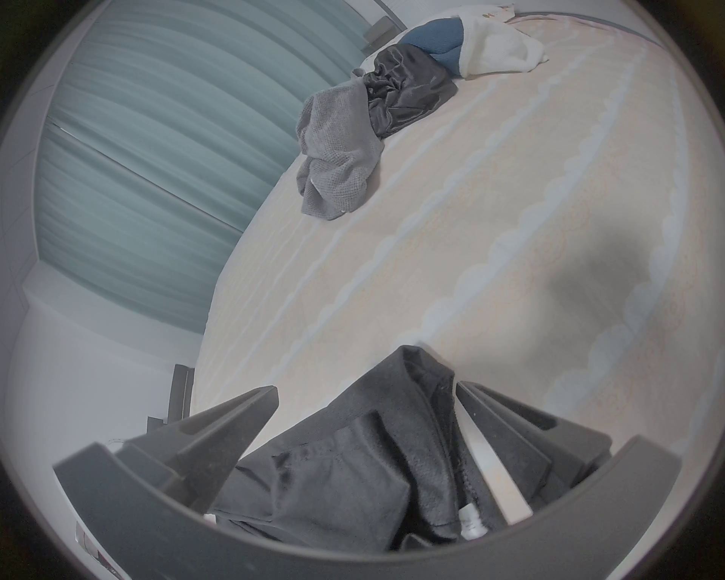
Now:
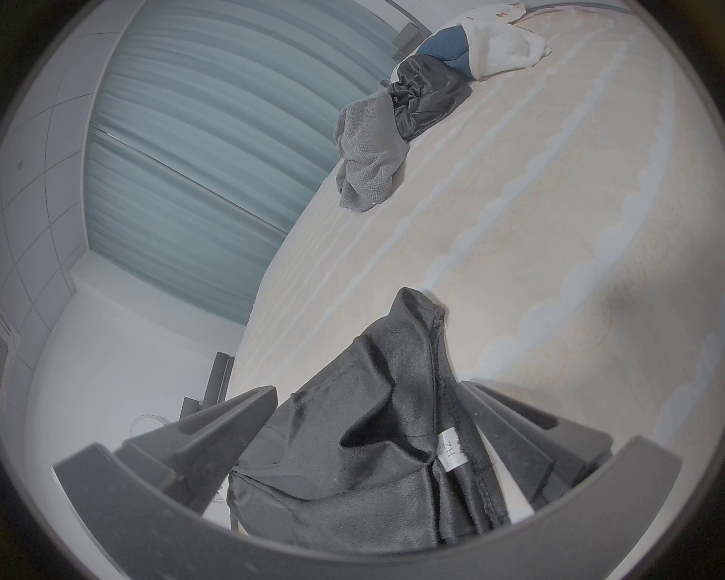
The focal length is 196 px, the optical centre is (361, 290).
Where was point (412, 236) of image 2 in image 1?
[399, 263]
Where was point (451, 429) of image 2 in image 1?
[469, 505]
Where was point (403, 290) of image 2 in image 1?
[403, 349]
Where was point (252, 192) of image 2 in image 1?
[203, 189]
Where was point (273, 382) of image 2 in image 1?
hidden
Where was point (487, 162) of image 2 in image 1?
[492, 177]
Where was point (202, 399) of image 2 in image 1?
[166, 417]
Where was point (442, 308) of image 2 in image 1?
[449, 370]
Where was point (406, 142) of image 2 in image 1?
[380, 139]
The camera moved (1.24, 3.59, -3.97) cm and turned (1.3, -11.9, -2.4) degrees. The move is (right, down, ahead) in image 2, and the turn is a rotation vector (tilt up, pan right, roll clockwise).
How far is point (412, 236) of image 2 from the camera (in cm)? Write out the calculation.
Same point in image 1: (399, 263)
Lens distortion: small
With the camera's turn undone = (399, 263) rotated by (-1.3, 11.9, 2.4) degrees = (445, 269)
Shift in x = 445 - 412 = 33 px
Pixels from centre = 445 - 361 = 84 px
Depth = (focal length * move right - pixels from centre * move ahead) / shift = (196 * 1.24 - 84 * (-3.97)) / 33 = (243.04 - (-333.48)) / 33 = 576.52 / 33 = 17.5 cm
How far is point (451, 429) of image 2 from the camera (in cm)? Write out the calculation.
Same point in image 1: (469, 505)
Lens distortion: too large to triangulate
Depth ~ 8.2 cm
